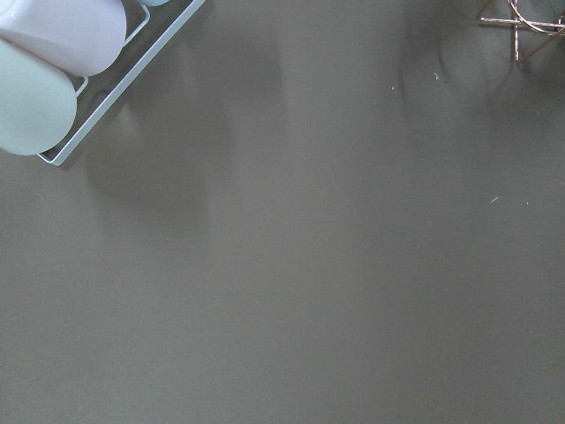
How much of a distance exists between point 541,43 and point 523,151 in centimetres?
11.6

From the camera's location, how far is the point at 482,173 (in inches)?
15.98

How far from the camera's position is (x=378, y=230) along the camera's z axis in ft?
1.308

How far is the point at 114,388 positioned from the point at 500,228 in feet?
1.308

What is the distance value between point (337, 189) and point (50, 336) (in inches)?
11.98

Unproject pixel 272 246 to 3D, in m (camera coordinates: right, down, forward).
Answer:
(-0.010, 0.030, 0.395)

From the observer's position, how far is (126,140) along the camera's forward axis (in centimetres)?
40.0

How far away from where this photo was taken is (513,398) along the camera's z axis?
38.8cm

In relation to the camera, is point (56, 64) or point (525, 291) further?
point (525, 291)

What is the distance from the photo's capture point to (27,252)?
38.9 cm

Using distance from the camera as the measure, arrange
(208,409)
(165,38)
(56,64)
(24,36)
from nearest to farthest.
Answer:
(24,36), (56,64), (208,409), (165,38)

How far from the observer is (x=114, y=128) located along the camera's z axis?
1.315ft

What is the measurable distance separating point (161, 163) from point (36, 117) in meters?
0.123

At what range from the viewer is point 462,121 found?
41.0cm

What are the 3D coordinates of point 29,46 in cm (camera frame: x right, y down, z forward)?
(-17.0, -11.3, 27.4)

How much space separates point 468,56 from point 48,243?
17.81 inches

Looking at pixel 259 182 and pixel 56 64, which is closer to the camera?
pixel 56 64

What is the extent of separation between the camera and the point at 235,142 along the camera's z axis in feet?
1.321

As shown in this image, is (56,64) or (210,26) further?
(210,26)

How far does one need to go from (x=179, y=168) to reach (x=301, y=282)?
161mm

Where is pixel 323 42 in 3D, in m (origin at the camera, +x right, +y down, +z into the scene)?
(0.041, -0.173, 0.414)

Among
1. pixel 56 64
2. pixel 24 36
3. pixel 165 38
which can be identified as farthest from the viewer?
pixel 165 38

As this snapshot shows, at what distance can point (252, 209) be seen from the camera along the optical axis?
1.304ft
